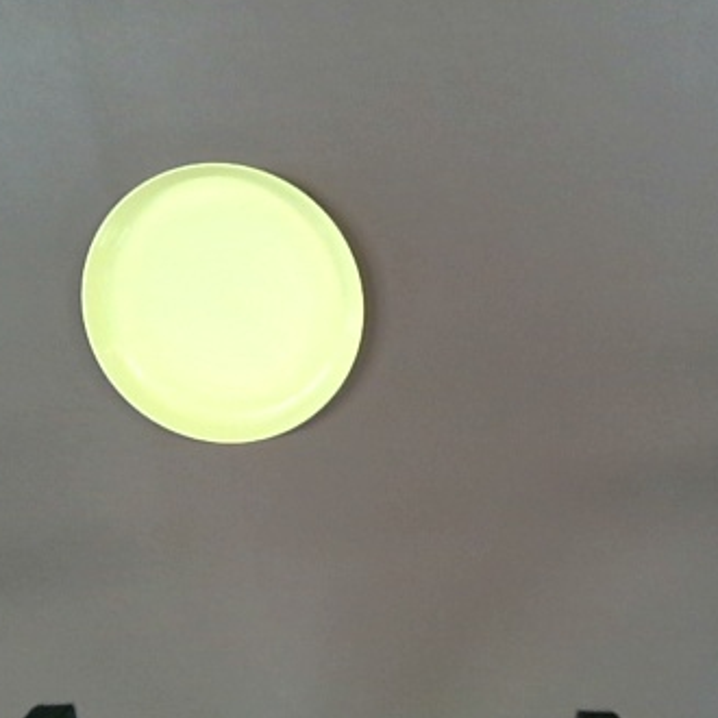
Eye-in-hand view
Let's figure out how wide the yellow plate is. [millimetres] 185
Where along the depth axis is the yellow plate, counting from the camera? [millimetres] 567
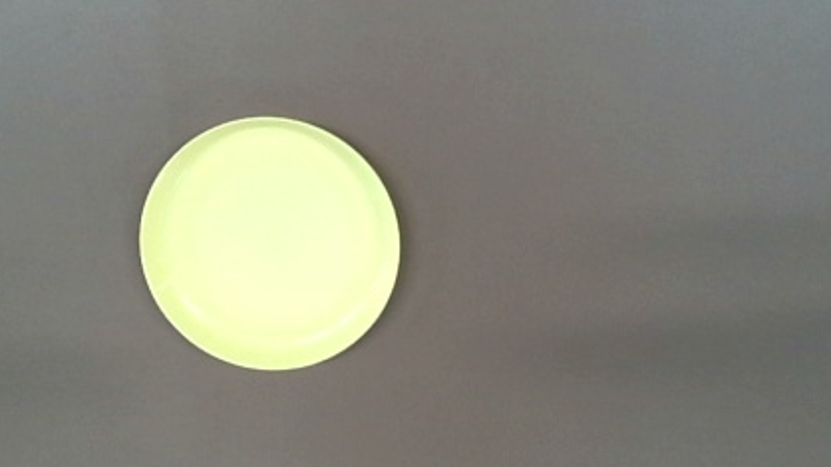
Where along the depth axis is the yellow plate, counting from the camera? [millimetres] 560
